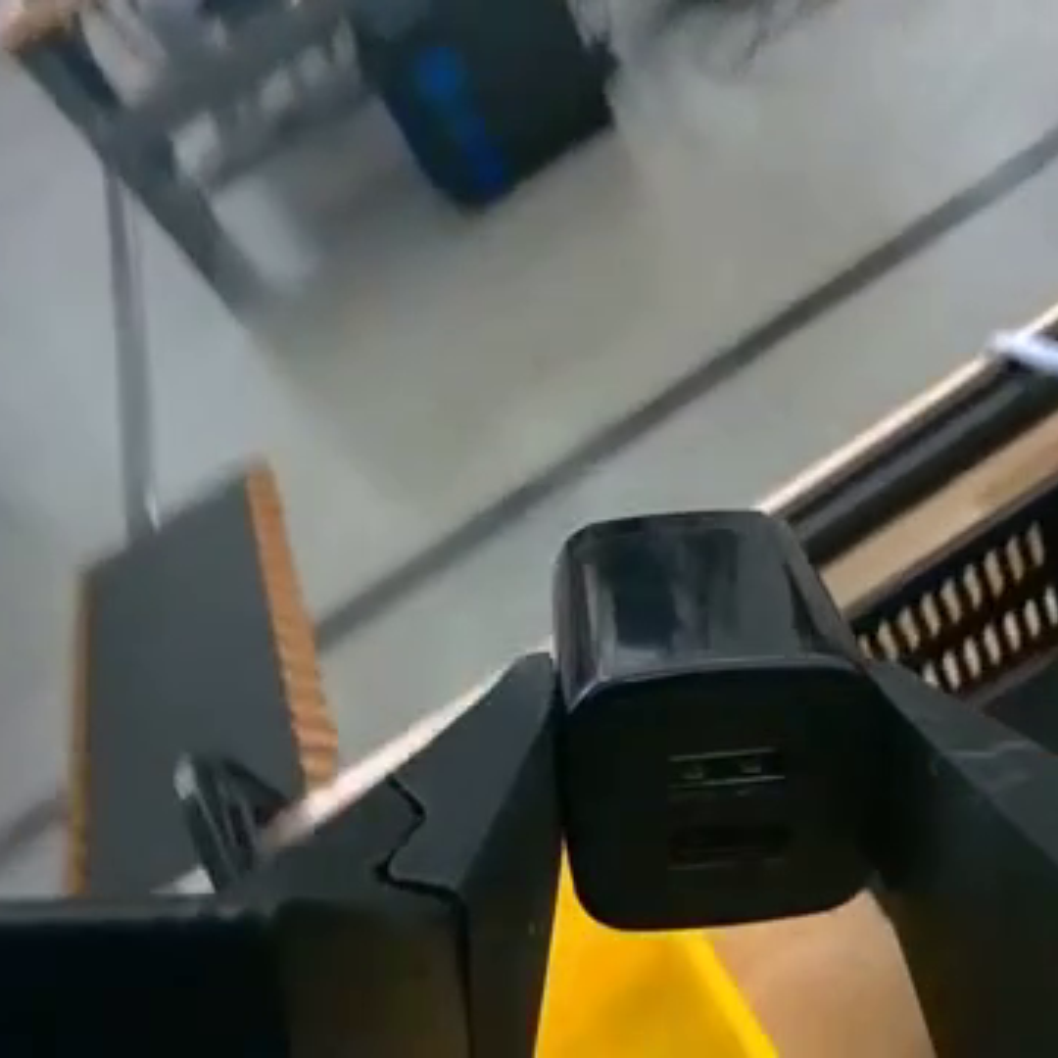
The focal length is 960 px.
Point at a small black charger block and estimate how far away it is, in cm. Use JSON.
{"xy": [721, 724], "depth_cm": 9.0}
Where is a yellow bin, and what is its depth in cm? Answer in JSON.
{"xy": [642, 997], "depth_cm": 25.9}
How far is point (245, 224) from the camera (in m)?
2.850
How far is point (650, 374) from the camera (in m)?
1.774
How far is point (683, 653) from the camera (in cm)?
9.0
